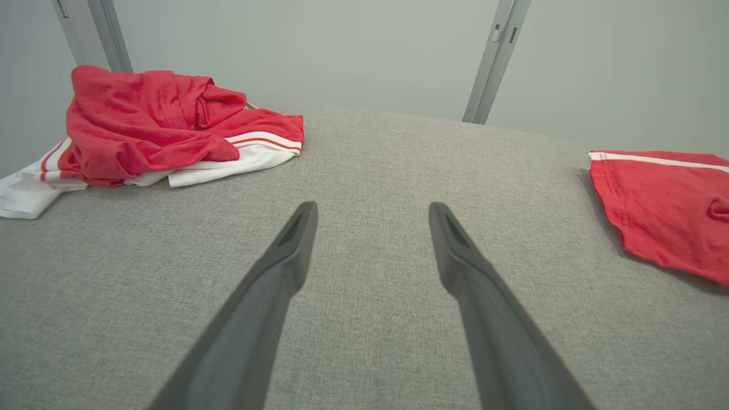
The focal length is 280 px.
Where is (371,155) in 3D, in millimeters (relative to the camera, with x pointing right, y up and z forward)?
(8, 48, 329)

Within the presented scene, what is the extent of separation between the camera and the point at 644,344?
0.609 ft

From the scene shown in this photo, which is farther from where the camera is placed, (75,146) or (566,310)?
(75,146)

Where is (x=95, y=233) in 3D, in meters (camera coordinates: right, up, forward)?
(-0.213, -0.030, 0.211)

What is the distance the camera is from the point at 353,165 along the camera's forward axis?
0.31 meters

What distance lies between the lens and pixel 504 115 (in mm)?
800

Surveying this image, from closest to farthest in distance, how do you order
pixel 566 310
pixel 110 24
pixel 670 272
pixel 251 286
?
1. pixel 251 286
2. pixel 566 310
3. pixel 670 272
4. pixel 110 24

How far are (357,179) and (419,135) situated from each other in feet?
0.49

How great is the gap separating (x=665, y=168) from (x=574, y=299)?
0.21 metres

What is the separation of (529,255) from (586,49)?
74.4cm

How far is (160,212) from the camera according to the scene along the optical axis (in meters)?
0.23

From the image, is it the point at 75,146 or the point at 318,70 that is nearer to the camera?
the point at 75,146

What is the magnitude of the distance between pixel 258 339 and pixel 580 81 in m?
0.96

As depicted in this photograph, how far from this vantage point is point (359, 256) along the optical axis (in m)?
0.22

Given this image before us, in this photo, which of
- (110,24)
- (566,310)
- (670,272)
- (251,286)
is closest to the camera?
(251,286)

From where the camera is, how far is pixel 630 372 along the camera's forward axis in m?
0.17

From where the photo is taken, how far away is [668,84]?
2.293ft

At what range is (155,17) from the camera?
2.287 feet

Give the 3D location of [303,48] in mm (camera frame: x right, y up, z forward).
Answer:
(-159, 388, 723)

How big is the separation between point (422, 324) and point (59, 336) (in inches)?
8.98

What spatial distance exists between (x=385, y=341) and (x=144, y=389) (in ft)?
0.46

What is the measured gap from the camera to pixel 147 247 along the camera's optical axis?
20.7 cm
